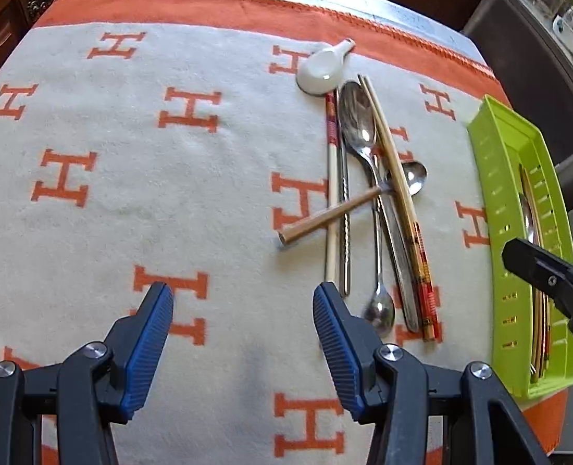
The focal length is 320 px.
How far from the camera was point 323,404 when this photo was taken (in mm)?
181

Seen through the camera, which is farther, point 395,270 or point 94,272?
point 395,270

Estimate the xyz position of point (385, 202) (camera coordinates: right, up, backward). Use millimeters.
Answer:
(78, 22, -242)

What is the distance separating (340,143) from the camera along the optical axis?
0.248 m

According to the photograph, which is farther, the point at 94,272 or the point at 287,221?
the point at 287,221

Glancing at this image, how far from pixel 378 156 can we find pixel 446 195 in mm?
76

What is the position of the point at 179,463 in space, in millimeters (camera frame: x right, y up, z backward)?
(-56, -139, -146)

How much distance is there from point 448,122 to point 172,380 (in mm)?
351

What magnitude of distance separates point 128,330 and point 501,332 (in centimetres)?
27.8

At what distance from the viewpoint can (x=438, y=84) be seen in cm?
33.4

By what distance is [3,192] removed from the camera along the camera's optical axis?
16.6cm

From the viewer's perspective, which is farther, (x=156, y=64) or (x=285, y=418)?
(x=156, y=64)

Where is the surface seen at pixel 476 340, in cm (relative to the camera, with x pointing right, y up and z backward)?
(16.2, -9.1, -22.5)

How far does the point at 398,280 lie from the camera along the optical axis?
22.1 cm

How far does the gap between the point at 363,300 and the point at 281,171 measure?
0.108 m

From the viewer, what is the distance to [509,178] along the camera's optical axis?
0.243 metres

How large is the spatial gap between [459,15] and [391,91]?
0.885 meters

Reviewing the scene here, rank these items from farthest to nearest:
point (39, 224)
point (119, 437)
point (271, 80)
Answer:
point (271, 80) → point (39, 224) → point (119, 437)

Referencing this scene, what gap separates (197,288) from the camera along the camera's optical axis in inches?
7.33

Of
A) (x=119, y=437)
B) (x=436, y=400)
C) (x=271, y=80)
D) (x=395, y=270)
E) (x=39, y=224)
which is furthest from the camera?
(x=271, y=80)

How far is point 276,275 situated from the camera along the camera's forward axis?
0.202 metres

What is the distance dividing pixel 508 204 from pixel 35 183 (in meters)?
0.390

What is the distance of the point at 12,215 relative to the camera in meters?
0.164
